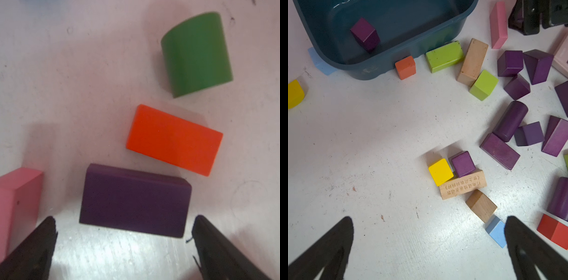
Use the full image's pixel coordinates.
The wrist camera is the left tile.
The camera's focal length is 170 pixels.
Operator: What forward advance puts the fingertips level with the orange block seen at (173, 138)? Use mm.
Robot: Roughly 21 millimetres.
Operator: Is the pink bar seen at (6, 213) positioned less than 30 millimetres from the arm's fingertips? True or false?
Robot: false
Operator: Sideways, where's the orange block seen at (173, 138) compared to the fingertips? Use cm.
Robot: Should be 3 centimetres right.
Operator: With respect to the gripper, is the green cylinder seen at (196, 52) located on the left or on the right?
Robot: Right!
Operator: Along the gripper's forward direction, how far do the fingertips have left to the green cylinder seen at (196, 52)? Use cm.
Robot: Around 2 centimetres to go.
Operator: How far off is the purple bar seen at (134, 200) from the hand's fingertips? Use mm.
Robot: About 13 millimetres.
